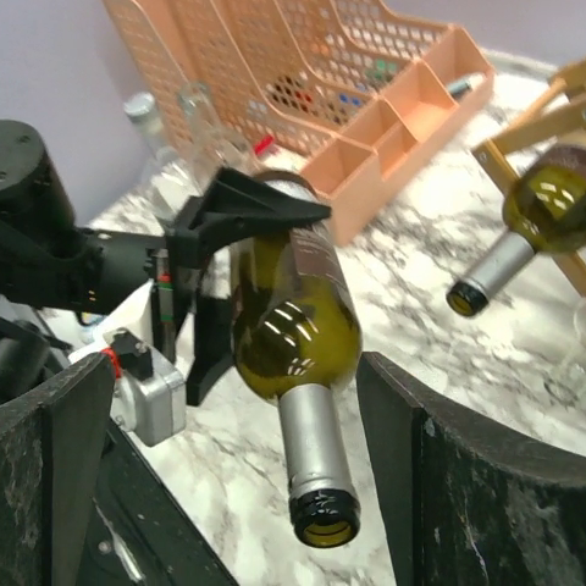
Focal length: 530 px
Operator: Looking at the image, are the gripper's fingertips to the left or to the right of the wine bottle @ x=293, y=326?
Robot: Left
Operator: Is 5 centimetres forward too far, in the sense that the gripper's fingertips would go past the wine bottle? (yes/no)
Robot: No
